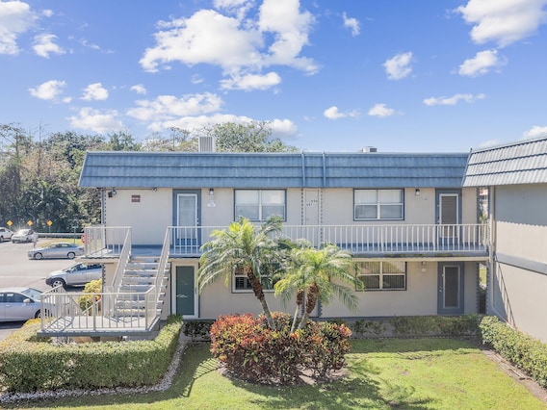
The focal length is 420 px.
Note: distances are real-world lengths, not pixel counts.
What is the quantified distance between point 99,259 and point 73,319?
8.58 feet

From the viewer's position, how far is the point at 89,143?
7359 centimetres

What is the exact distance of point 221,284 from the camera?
15.4 meters

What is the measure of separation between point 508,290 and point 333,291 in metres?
6.23

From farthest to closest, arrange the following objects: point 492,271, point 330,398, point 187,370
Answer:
point 492,271 > point 187,370 > point 330,398

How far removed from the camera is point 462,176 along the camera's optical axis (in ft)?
52.5

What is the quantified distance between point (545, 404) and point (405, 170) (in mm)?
8820

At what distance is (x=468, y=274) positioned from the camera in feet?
52.5

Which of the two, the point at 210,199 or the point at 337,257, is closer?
the point at 337,257

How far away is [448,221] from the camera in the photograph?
53.9 feet

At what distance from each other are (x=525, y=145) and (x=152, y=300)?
38.8 feet

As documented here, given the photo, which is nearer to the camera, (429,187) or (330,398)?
(330,398)

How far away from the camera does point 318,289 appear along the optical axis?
10.8 metres

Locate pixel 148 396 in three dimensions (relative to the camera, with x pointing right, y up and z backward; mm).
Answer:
(-2932, -4496, -9780)

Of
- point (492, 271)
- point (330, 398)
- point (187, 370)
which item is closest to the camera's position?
point (330, 398)

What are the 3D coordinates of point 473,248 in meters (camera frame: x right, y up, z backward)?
(7.21, -1.58, -14.93)

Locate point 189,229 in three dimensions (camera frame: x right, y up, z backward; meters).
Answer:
(-3.17, -0.92, -15.62)

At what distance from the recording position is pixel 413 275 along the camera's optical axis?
15881mm

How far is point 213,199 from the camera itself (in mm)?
15847

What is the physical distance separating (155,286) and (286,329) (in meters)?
3.94

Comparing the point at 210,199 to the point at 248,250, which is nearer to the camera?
the point at 248,250

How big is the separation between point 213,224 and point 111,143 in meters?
42.3

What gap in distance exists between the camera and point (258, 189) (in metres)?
15.9
